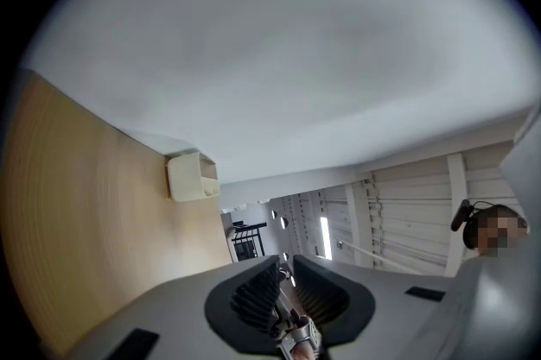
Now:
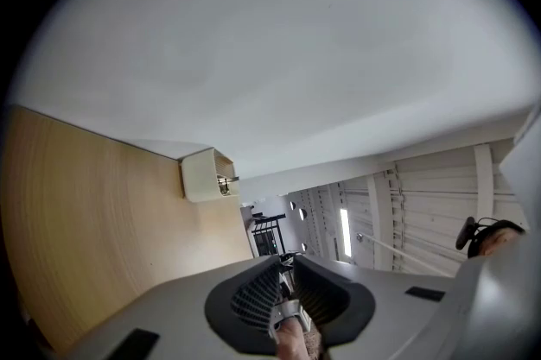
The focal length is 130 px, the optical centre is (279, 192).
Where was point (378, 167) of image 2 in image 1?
[356, 176]
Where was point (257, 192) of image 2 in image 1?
[239, 197]
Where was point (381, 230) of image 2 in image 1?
[360, 237]
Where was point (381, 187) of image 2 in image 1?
[359, 196]
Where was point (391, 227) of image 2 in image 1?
[370, 234]
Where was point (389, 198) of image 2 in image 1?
[367, 206]
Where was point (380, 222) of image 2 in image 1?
[358, 228]
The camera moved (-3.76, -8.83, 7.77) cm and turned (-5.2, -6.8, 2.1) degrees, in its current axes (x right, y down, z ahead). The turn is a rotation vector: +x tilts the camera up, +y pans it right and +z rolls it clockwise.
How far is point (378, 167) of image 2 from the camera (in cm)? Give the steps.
In image 1: (356, 176)
Lens distortion: too large to triangulate
Depth ≈ 136.4 cm
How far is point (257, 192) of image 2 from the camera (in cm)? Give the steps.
In image 1: (239, 197)
Lens distortion: small
With the camera's turn undone = (239, 197) rotated by (5.2, 6.8, -2.1) degrees = (255, 186)
Disparity in y = 186 - 192 = -6 px, too small to triangulate
Depth ≈ 129.0 cm
